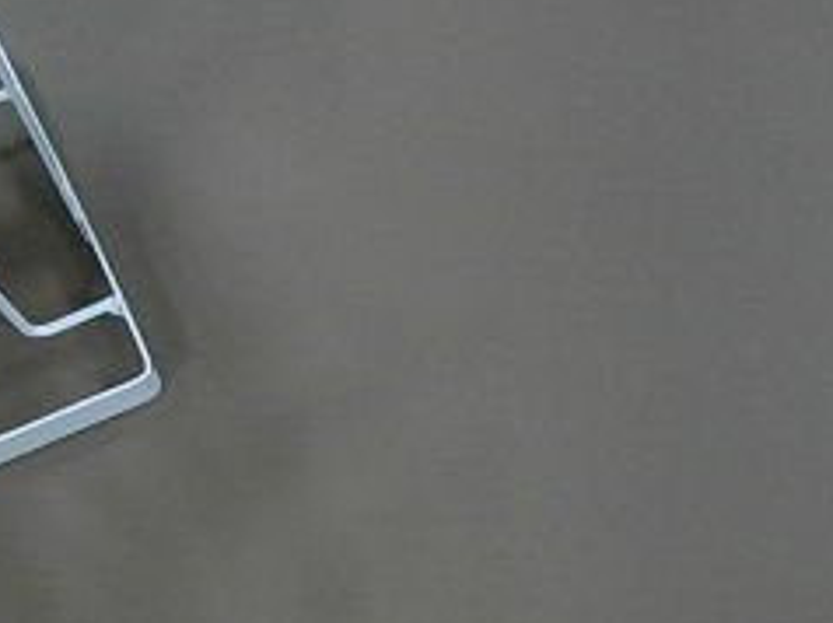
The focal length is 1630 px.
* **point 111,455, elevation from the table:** 0 inches
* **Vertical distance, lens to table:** 18 inches
